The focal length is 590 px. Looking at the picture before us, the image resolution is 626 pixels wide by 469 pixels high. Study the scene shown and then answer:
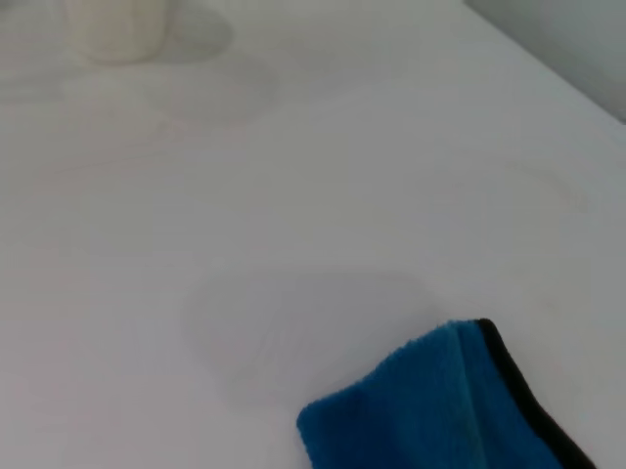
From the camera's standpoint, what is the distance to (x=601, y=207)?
0.31 metres

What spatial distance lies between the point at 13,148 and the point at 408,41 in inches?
9.54

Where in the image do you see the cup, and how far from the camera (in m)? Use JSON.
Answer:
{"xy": [118, 27], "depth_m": 0.313}

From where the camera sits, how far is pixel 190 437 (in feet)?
0.68

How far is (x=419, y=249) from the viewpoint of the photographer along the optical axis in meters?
0.27

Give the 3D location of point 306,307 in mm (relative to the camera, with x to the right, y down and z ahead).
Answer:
(-5, 30, 246)

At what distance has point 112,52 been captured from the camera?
0.33 metres

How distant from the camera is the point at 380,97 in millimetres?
345

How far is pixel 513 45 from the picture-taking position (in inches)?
15.89

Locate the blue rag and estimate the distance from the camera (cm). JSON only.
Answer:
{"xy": [439, 410], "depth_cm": 21.6}

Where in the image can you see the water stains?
[293,321]

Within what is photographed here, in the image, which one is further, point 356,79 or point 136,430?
point 356,79

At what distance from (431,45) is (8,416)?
0.32 meters

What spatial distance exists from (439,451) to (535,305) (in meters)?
0.09

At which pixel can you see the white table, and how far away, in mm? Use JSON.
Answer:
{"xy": [372, 147], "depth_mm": 316}

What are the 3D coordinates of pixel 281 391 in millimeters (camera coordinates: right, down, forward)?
(-14, 58, 221)

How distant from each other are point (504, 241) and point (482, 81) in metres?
0.13

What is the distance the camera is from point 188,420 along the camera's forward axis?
0.21 meters

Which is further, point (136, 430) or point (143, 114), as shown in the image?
point (143, 114)

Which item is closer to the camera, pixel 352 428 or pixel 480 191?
pixel 352 428

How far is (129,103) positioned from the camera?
1.032 ft
